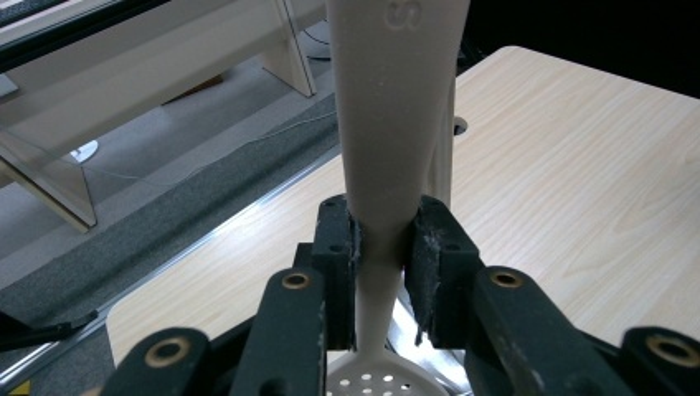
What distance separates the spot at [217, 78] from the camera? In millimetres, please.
approx. 2022 millimetres

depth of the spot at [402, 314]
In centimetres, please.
approx. 37.5 centimetres

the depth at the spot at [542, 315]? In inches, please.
approx. 2.4 inches

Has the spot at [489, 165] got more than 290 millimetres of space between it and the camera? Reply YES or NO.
YES

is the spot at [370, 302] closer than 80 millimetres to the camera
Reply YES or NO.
NO

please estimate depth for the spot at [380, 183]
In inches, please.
approx. 3.3 inches

